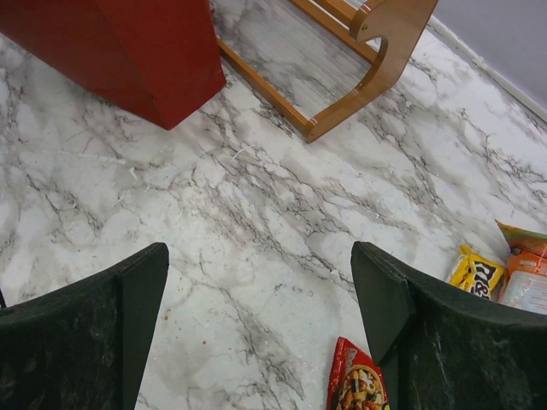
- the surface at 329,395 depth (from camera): 0.313 m.
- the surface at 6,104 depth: 0.455 m.
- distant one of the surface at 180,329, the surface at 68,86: The surface at 68,86.
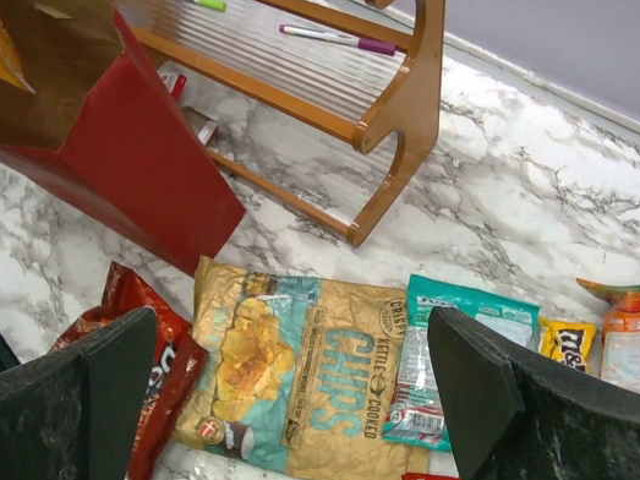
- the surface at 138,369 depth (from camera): 0.130 m.
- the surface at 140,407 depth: 0.130 m.
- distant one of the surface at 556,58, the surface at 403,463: The surface at 556,58.
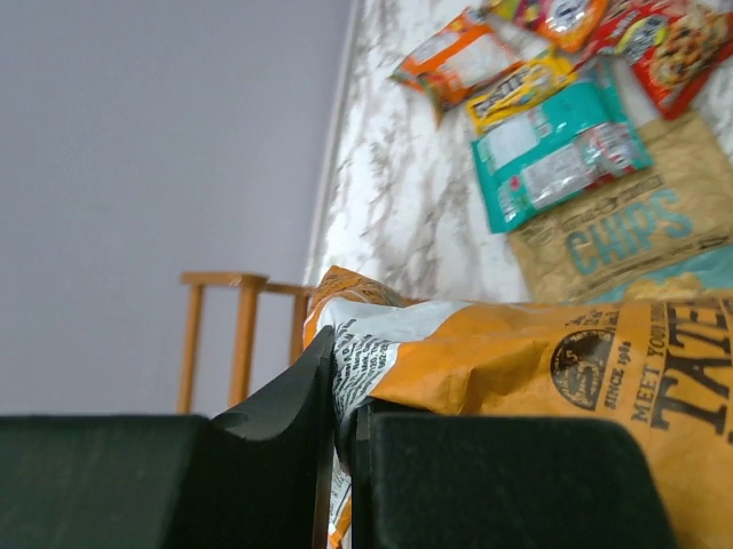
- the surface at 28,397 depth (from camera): 0.497 m.
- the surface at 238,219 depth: 0.670 m.
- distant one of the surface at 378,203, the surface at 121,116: The surface at 378,203.
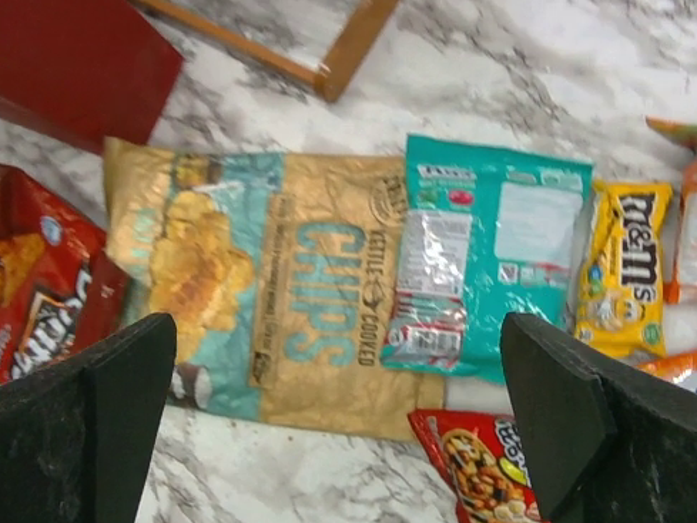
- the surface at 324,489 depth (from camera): 0.417 m.
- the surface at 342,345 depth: 0.427 m.
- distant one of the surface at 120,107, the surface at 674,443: The surface at 120,107.
